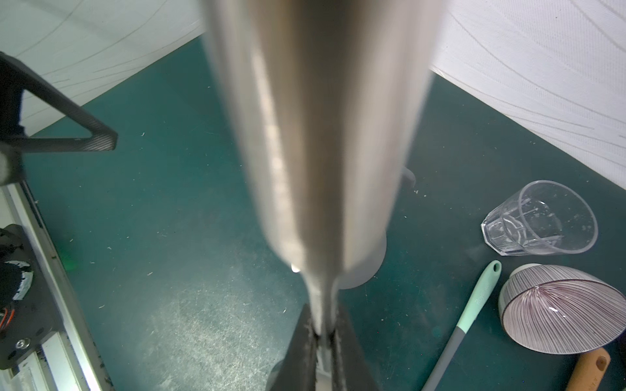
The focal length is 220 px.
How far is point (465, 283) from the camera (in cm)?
31.4
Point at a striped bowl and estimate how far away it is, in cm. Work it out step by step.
Pixel: (561, 310)
Opposite edges: (562, 266), (562, 354)
Span in pixels = 354 − 266 = 88 px
Real span ≈ 10.5 cm
Depth = focal length × real span ÷ span in pixels = 220 × 10.5 ÷ 88 = 26.2 cm
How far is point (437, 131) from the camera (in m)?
0.419
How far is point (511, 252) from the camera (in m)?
0.312
